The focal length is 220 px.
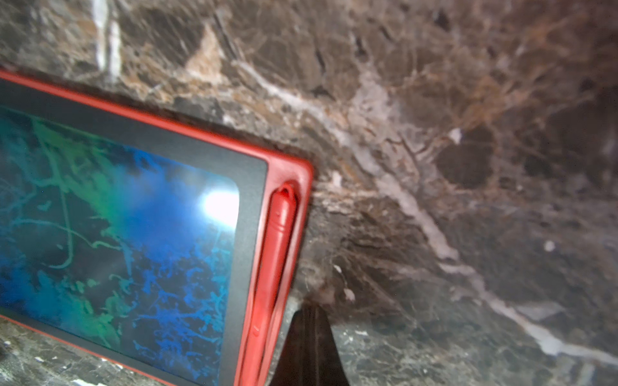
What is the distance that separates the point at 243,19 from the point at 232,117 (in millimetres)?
26

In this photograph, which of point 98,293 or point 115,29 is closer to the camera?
point 115,29

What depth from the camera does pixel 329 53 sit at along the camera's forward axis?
63 mm

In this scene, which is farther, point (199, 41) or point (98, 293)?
point (98, 293)

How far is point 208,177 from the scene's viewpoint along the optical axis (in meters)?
0.078

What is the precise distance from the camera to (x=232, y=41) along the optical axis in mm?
66

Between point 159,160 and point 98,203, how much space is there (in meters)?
0.040

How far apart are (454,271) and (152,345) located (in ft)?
0.502

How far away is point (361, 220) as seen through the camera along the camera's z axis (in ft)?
0.253

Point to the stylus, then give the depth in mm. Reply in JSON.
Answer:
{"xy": [277, 247], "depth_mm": 78}

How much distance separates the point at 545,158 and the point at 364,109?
0.172 ft

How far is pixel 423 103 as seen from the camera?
0.062 metres

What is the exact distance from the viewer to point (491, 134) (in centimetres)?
6.2

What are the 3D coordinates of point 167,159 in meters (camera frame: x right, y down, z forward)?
(-0.050, -0.013, 0.078)

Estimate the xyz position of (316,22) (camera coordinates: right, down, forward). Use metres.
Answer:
(0.003, -0.045, 0.061)

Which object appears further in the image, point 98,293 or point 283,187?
point 98,293

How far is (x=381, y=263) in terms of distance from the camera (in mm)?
81

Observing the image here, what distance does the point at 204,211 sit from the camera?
0.083 m
